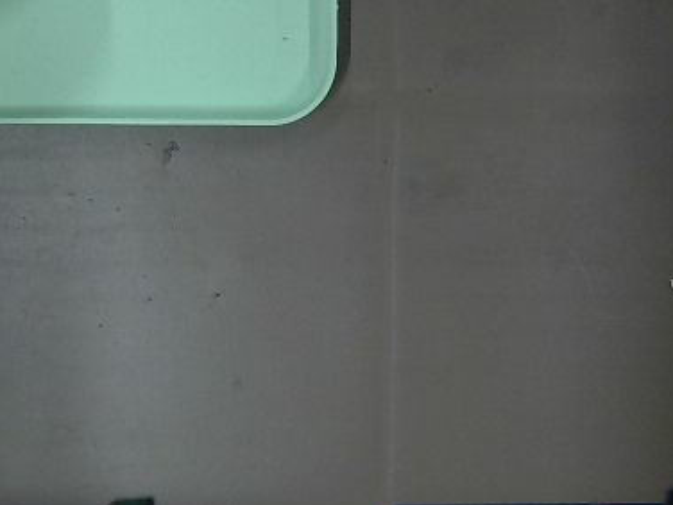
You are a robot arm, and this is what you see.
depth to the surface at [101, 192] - 445 mm
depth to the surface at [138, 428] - 472 mm
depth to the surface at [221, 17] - 427 mm
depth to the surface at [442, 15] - 429 mm
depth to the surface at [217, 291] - 457 mm
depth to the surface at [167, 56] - 430 mm
